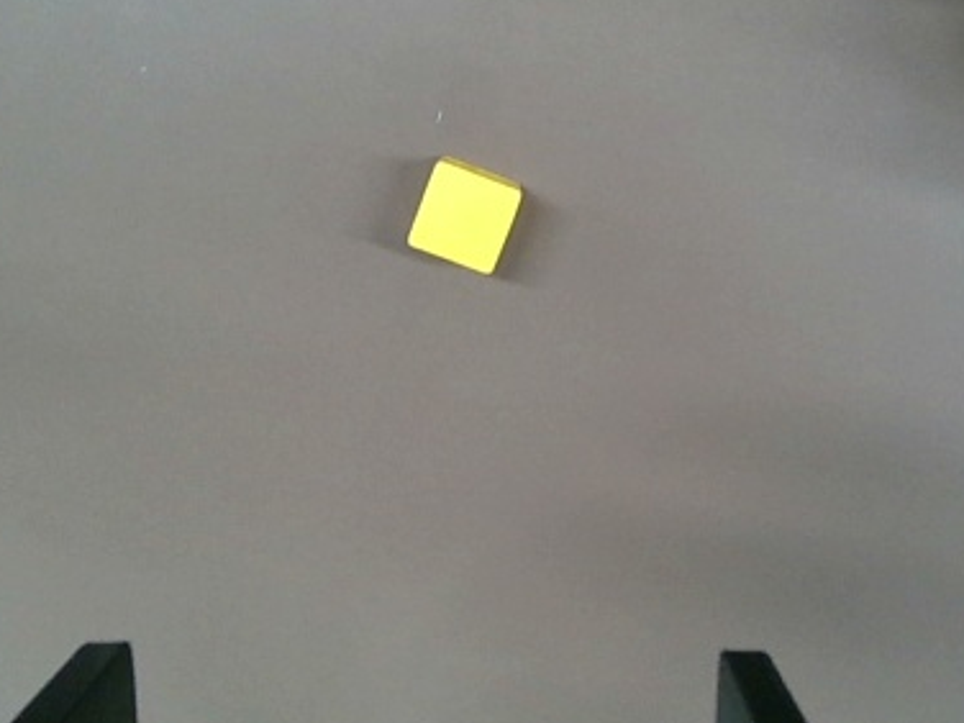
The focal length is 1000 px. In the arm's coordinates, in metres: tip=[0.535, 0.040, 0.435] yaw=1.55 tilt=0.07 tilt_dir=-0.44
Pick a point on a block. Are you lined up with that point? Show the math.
Block: at (470, 206)
Spot straight below the gripper: (497, 280)
Offset right in the picture ≈ -0.013 m
Offset up in the picture ≈ 0.048 m
Picture right, in the arm's axes = (cos(yaw), sin(yaw)) = (cos(1.55), sin(1.55)) = (0.021, 1.000)
Picture up, in the arm's axes = (-sin(yaw), cos(yaw)) = (-1.000, 0.021)
Move = offset right * picture right + offset up * picture up = -0.013 * (0.021, 1.000) + 0.048 * (-1.000, 0.021) = (-0.048, -0.012) m
Goal = tip + move = (0.535, 0.040) + (-0.048, -0.012) = (0.487, 0.028) m
Distance to move = sqrt((-0.048)^2 + (-0.012)^2) = 0.049 m
Lined up (within 0.02 m)? 0.049 >= 0.02, so no
